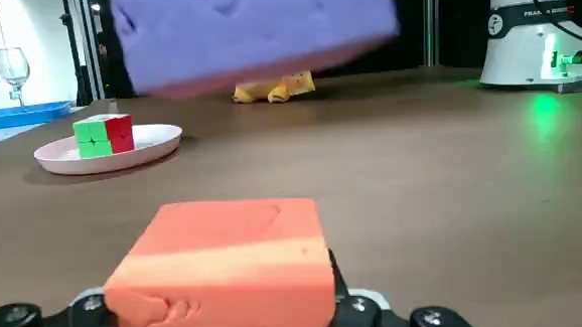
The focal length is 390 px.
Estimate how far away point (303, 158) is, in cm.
42.6
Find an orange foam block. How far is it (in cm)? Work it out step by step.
Position in the image: (223, 289)
Opposite edges: (105, 292), (333, 284)
Size in the image = √((333 − 105)² + (292 − 284)²) = 228 px
True size ≈ 5.9 cm
Depth = focal length × true size / size in the image = 390 × 5.9 / 228 = 10.1 cm
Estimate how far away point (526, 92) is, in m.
0.684
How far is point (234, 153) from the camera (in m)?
0.473
